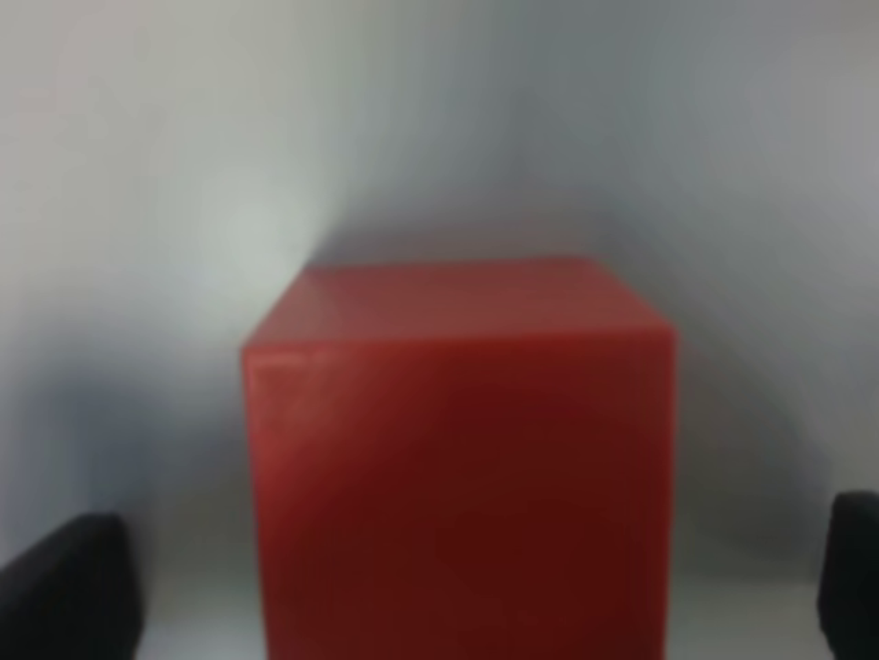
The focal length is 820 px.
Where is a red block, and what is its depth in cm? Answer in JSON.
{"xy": [459, 462], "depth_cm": 8.8}
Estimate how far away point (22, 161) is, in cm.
12.3
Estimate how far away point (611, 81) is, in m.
0.122
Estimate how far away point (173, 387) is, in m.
0.132
